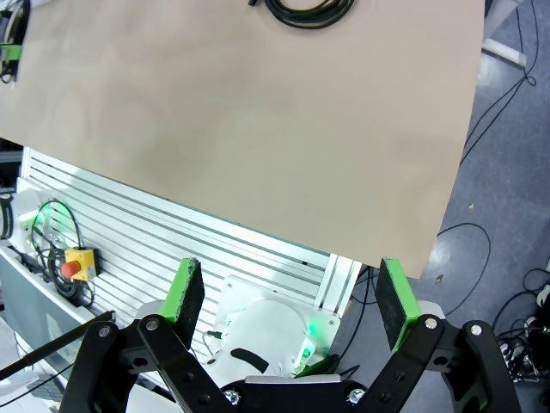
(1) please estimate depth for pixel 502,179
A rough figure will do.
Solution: 107 cm
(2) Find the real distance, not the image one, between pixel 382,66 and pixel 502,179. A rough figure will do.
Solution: 109 cm
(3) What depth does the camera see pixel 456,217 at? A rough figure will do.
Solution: 115 cm
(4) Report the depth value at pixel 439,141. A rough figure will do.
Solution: 35 cm
